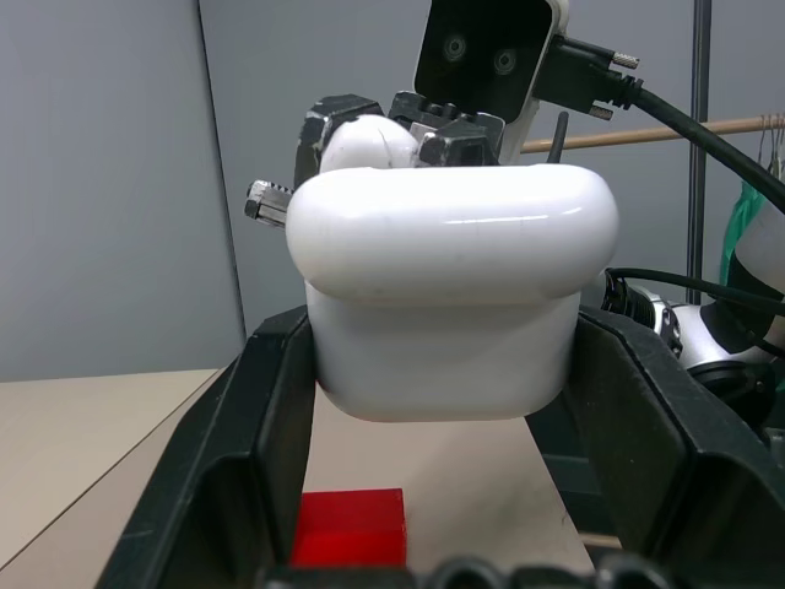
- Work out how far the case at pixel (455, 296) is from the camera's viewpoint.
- ~7.4 centimeters
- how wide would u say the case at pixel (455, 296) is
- ~4.5 centimeters
